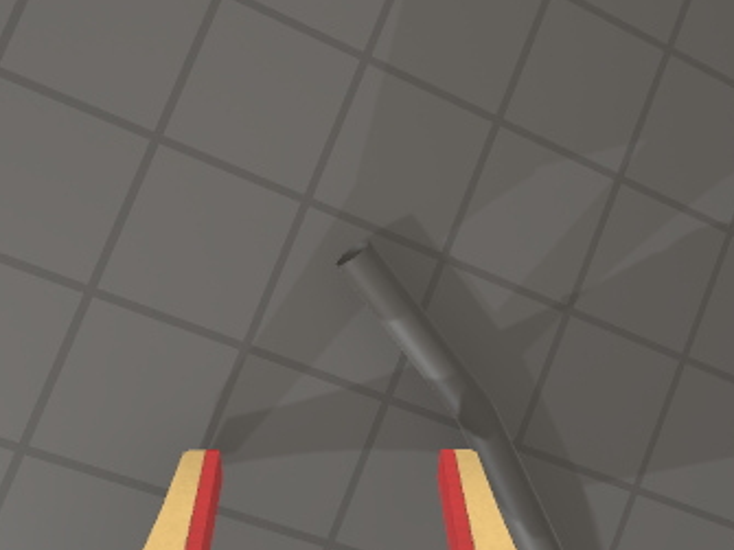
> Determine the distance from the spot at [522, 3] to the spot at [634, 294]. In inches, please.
2.2in
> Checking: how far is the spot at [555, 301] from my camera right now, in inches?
4.6in
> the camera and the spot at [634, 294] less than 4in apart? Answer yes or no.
no
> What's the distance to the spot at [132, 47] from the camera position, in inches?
3.7in
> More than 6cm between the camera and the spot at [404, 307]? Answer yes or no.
yes
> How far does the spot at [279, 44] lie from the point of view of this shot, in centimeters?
10.0cm
